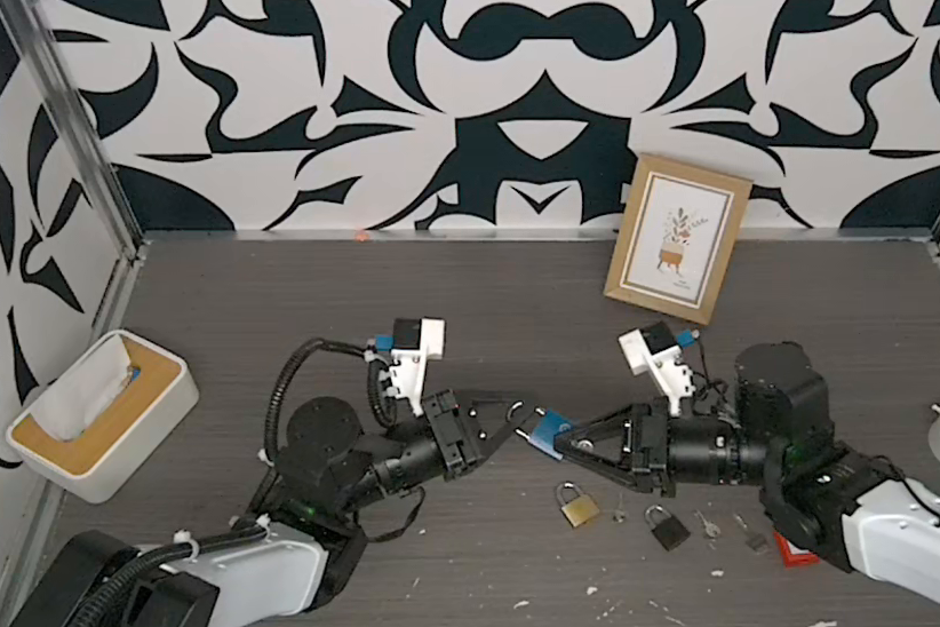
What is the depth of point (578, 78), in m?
1.102
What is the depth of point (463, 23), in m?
1.035
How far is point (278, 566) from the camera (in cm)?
60.6
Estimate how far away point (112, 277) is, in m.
1.256
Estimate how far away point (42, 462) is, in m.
0.944
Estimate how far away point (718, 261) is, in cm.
110.1
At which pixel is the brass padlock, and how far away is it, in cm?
(581, 510), 97.5 cm
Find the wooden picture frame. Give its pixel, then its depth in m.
(678, 232), 1.117 m
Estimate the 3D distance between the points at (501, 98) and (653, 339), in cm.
47.9
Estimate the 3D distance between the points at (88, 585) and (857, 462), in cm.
53.2
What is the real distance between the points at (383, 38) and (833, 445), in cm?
70.1
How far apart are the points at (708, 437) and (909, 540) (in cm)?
17.6
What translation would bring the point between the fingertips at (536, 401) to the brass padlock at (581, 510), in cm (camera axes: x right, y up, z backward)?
5.8, -14.0, -19.5
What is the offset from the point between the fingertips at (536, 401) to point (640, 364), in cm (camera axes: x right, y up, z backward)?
9.2, 3.3, 1.1
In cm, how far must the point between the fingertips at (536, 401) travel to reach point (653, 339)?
11.8
